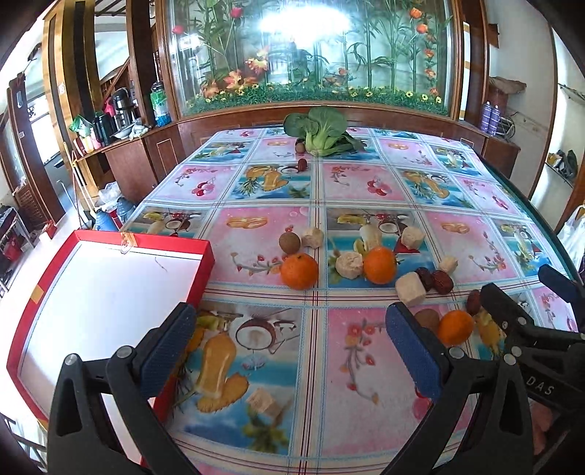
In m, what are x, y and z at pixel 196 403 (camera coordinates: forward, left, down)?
(0.128, 0.072, 0.125)

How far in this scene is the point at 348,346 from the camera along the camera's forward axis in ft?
0.530

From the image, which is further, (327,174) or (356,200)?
(327,174)

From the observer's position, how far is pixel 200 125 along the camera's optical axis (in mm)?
1180

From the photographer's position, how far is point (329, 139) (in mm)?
407

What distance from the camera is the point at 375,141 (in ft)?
1.570

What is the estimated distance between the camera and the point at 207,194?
347 millimetres

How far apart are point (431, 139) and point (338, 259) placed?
1.773 ft

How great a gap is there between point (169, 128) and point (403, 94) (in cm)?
147.1

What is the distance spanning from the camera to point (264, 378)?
0.146 m

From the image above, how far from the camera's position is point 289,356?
159 mm

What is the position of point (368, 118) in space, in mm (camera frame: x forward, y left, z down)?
(1100, -451, -703)

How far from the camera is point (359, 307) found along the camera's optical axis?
0.617 feet

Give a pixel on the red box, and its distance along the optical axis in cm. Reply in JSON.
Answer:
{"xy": [205, 263], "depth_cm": 20.9}

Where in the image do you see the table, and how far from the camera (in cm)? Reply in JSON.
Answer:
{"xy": [314, 205], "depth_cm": 30.2}

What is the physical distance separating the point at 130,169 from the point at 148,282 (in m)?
1.477

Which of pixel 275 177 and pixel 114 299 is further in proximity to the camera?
pixel 275 177

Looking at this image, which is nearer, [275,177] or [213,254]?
[213,254]

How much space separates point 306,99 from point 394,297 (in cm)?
126.2
